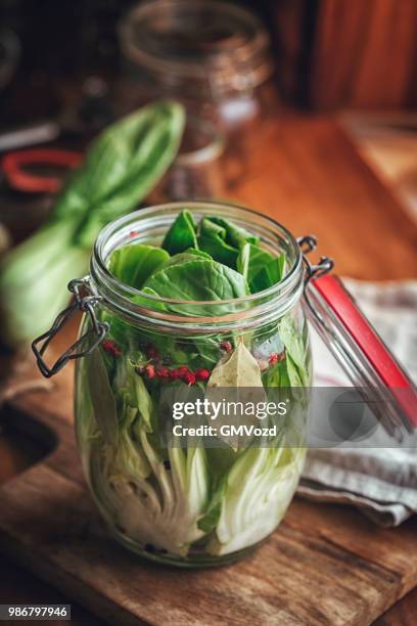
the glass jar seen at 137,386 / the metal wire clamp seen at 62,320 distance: 48 millimetres
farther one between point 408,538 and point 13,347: point 13,347
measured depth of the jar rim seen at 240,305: 667 millimetres
